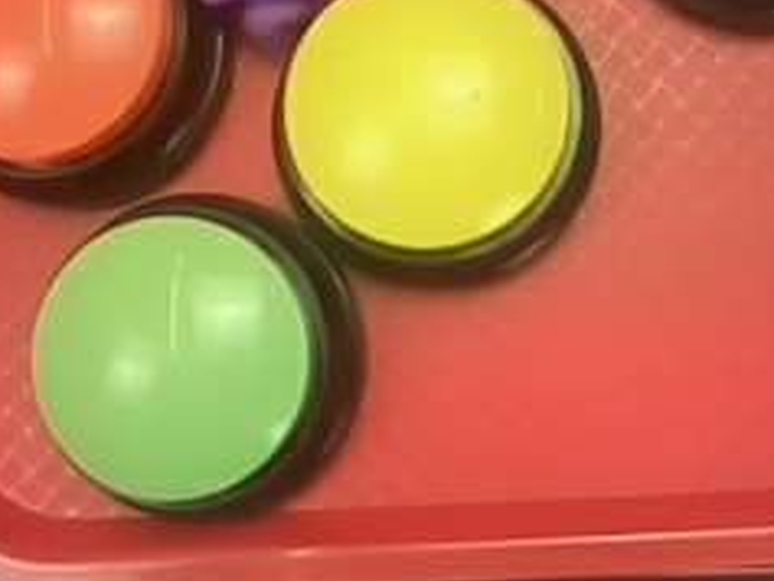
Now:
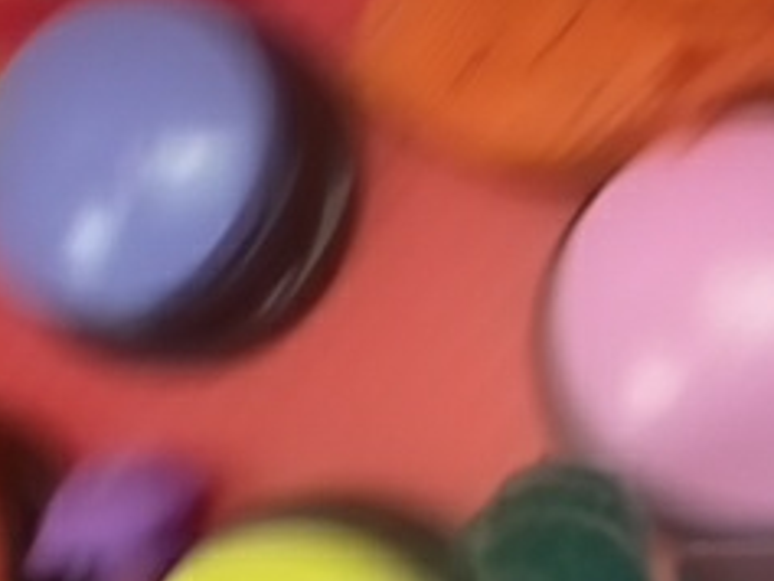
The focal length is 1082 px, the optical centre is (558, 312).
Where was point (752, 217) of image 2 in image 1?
out of view
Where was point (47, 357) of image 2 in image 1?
out of view
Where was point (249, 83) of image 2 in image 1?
out of view
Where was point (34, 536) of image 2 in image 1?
out of view
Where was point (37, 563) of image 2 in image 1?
[207, 2]
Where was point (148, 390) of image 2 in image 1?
out of view
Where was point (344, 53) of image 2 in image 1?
out of view
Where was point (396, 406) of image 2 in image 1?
out of view
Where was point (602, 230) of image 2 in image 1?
out of view
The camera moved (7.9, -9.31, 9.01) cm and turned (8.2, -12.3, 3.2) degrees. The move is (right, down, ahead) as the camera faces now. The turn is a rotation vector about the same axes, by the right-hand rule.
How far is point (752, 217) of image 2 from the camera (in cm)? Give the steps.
Match in image 1: out of view, so can't triangulate
Depth by eye: about 19.7 cm
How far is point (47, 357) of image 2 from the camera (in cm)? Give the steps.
Match in image 1: out of view, so can't triangulate
Depth by eye: about 26.9 cm
